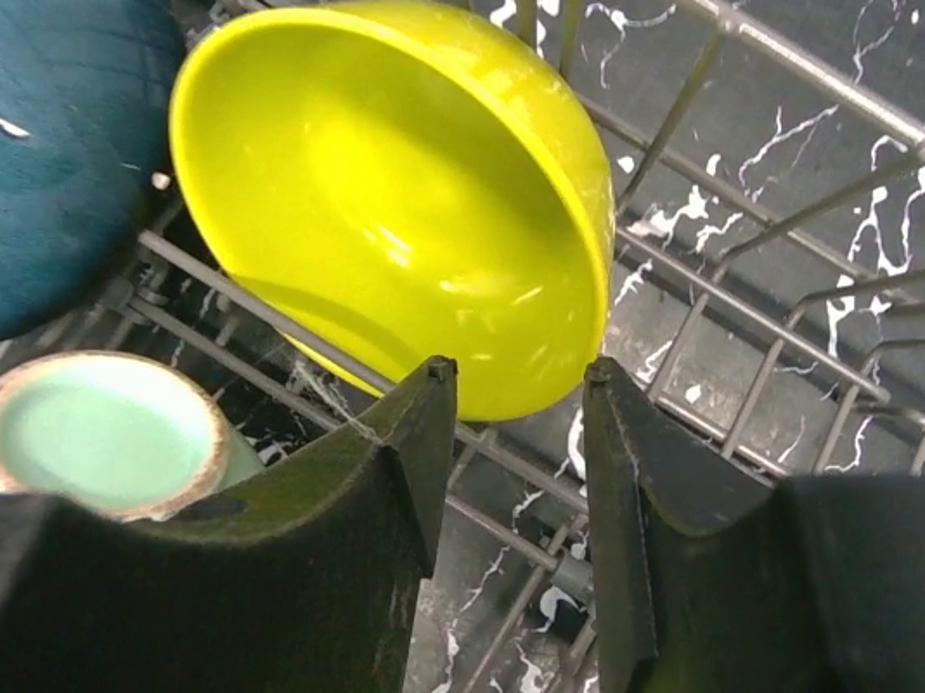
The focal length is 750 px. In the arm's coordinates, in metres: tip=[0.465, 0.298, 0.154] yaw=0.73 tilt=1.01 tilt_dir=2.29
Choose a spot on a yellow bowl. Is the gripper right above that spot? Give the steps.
Yellow bowl: pixel (392, 163)
Where the gripper would land: (516, 378)
Offset right in the picture ≈ -0.035 m
Offset up in the picture ≈ 0.061 m
Picture right, in the arm's axes = (cos(yaw), sin(yaw)) = (cos(0.73), sin(0.73)) = (0.745, 0.667)
Picture up, in the arm's axes = (-sin(yaw), cos(yaw)) = (-0.667, 0.745)
Move = offset right · picture right + offset up · picture up = -0.035 · (0.745, 0.667) + 0.061 · (-0.667, 0.745) = (-0.067, 0.022) m
Goal = tip + move = (0.465, 0.298) + (-0.067, 0.022) = (0.398, 0.320) m
Length of the move = √((-0.067)² + 0.022²) = 0.071 m
Lined up (within 0.02 m)? 0.071 ≥ 0.02, so no
